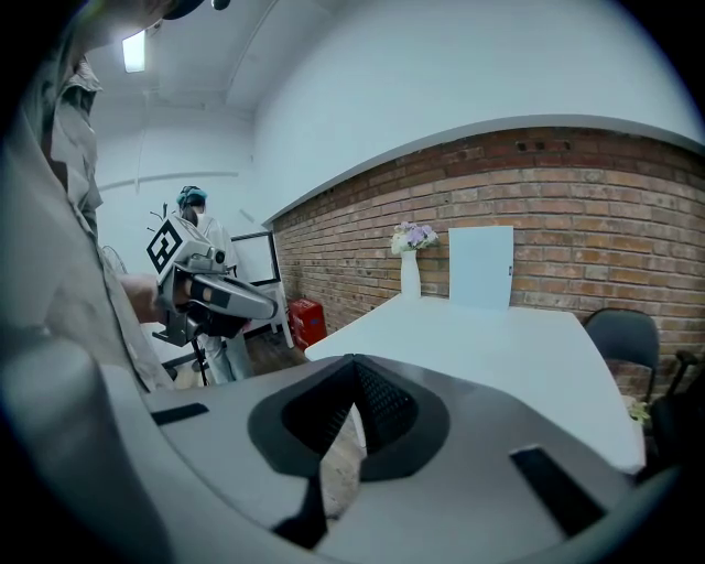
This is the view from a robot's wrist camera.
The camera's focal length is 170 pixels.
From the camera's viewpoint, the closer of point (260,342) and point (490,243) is point (490,243).
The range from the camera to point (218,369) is 96.2 cm.
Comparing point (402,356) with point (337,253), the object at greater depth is point (337,253).
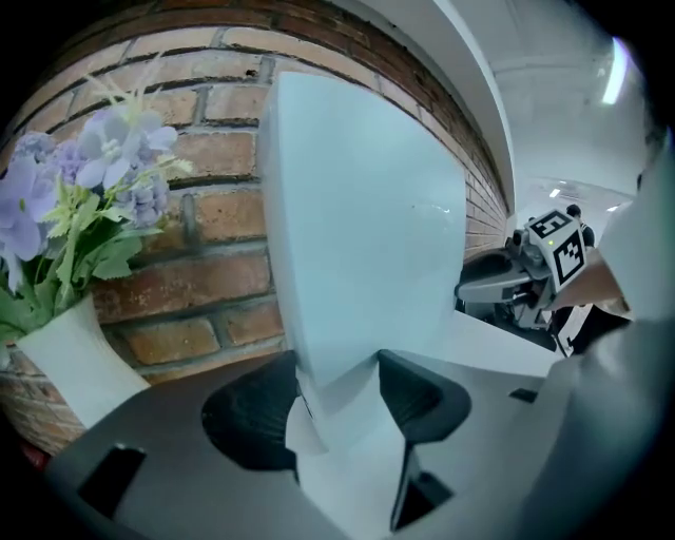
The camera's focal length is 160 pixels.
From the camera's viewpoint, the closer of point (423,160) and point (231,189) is point (423,160).
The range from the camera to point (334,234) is 7.1 cm.
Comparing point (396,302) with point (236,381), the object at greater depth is point (396,302).
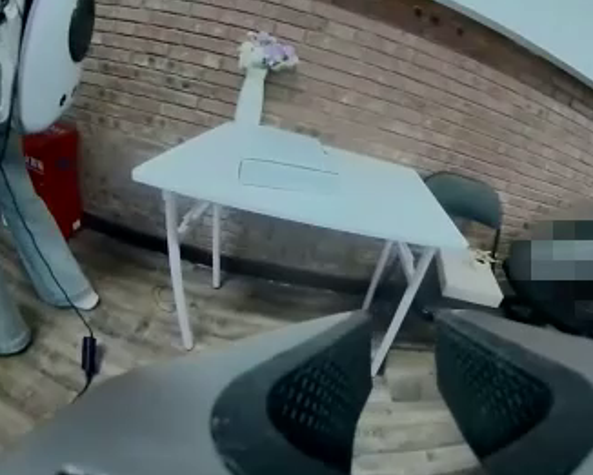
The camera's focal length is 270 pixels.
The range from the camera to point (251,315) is 133.4 cm.
